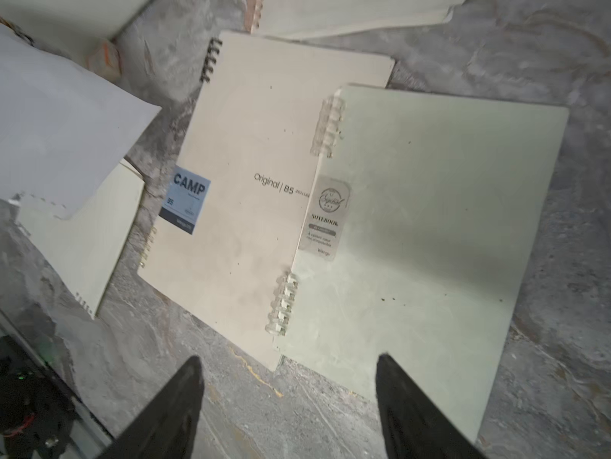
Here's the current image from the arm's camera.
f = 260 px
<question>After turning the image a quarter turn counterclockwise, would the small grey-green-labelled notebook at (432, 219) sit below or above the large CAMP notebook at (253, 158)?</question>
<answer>Above</answer>
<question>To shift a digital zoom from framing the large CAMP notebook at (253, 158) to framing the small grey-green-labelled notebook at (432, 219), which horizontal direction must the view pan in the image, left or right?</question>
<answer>Right</answer>
